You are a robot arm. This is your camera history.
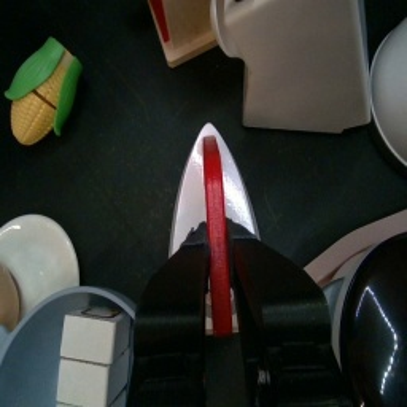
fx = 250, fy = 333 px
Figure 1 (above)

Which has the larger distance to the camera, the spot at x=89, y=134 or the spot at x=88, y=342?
It's the spot at x=89, y=134.
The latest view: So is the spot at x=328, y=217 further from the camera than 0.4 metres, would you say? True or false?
False
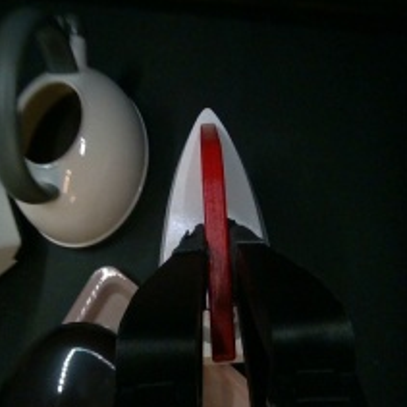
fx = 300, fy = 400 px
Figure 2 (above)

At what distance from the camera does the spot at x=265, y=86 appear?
Somewhere near 0.28 metres.
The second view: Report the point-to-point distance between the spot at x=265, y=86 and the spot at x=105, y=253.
0.18 metres or so.
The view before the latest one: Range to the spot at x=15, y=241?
The camera is 0.27 metres from the spot at x=15, y=241.
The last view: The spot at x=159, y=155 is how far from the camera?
It's about 0.28 metres away.
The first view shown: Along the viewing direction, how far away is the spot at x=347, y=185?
The camera is 0.24 metres from the spot at x=347, y=185.
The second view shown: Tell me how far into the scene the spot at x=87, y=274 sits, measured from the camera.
Maybe 0.26 metres.
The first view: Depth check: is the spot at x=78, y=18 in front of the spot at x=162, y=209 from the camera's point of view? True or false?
False
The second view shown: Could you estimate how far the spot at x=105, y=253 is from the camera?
Depth: 0.26 metres.
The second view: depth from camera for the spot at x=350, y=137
0.27 metres, roughly.
